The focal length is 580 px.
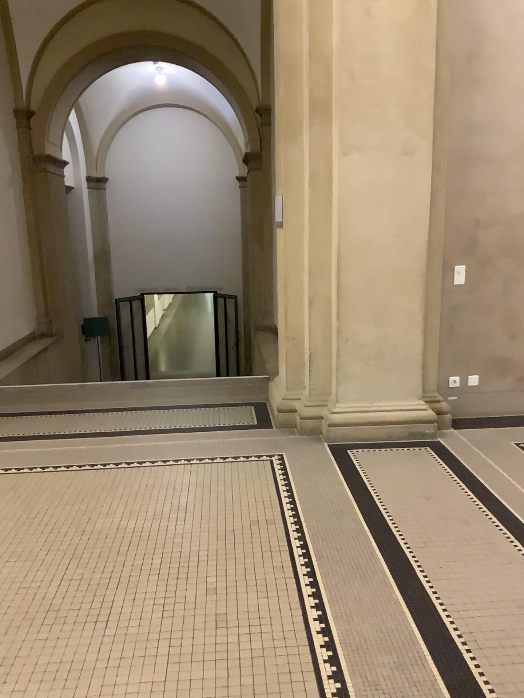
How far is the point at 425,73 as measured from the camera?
12.8 ft

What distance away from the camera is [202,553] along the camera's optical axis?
2846mm

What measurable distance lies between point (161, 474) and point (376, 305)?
6.25 ft

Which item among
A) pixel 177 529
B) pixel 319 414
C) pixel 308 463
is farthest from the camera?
pixel 319 414

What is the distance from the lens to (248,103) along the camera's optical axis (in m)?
4.87

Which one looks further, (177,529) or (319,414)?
(319,414)

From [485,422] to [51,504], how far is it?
3317 millimetres

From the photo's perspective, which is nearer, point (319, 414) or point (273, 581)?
point (273, 581)

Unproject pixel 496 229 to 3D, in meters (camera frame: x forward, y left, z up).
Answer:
(4.47, -1.81, 0.86)

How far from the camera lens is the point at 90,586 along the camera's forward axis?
2.60 metres

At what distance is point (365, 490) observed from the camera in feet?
11.4

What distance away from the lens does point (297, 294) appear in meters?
4.43

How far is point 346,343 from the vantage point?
4223 millimetres

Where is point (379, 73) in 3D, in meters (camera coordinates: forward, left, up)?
(3.85, -0.79, 1.78)

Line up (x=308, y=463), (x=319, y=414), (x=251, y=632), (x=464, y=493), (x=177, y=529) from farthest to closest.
(x=319, y=414) > (x=308, y=463) > (x=464, y=493) > (x=177, y=529) > (x=251, y=632)

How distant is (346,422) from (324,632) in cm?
213

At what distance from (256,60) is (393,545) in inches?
149

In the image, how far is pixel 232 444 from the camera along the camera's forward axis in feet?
14.0

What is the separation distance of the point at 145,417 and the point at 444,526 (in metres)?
2.59

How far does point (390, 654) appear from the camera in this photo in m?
2.15

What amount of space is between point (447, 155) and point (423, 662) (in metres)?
3.49

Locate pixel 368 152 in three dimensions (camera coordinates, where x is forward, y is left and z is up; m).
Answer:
(3.95, -0.73, 1.28)

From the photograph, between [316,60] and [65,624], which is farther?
[316,60]
